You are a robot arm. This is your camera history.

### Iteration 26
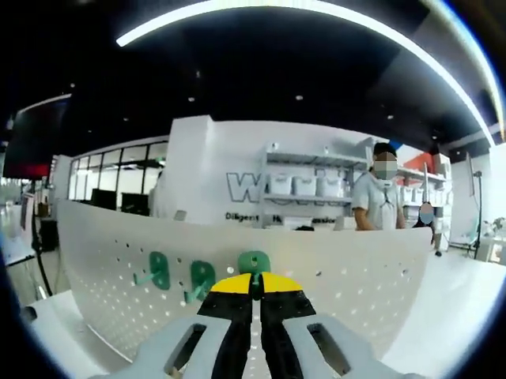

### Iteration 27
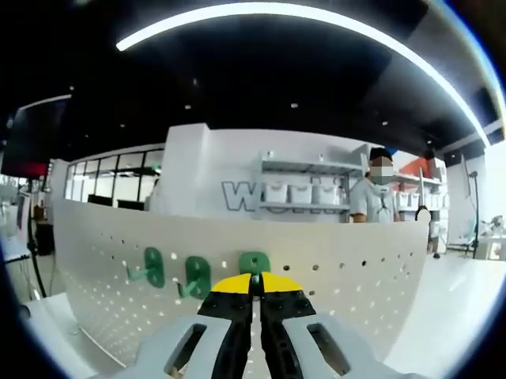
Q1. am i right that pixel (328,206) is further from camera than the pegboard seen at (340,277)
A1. yes

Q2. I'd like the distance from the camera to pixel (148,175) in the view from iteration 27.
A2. 128.7 inches

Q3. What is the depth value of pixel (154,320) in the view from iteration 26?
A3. 5.6 inches

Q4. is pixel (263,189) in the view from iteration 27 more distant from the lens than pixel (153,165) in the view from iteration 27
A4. no

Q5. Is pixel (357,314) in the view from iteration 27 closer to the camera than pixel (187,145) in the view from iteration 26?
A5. yes

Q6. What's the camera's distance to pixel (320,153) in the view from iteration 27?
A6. 104.5 inches

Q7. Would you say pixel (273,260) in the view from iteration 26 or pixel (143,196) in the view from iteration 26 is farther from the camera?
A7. pixel (143,196) in the view from iteration 26

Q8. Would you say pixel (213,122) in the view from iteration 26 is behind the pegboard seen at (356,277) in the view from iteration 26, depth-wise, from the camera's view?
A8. yes

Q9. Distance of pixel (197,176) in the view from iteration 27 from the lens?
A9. 97.6 inches

